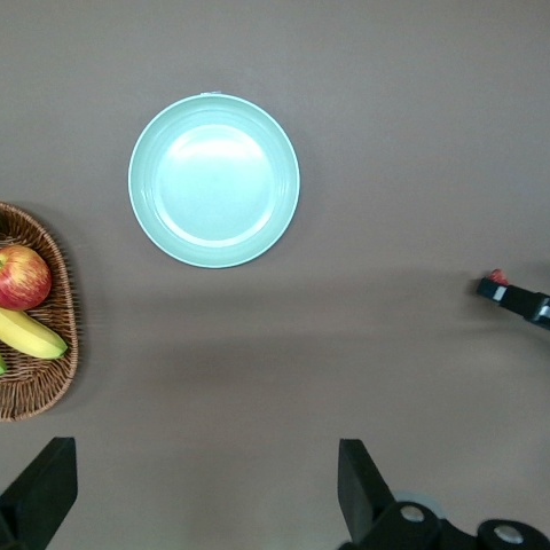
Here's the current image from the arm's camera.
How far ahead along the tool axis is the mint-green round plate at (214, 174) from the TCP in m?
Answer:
~0.378 m
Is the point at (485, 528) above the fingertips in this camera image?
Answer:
no
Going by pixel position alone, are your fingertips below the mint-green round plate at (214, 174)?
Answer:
yes
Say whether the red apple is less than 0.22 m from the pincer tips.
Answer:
no
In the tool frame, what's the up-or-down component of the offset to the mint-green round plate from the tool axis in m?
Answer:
up: 0.155 m
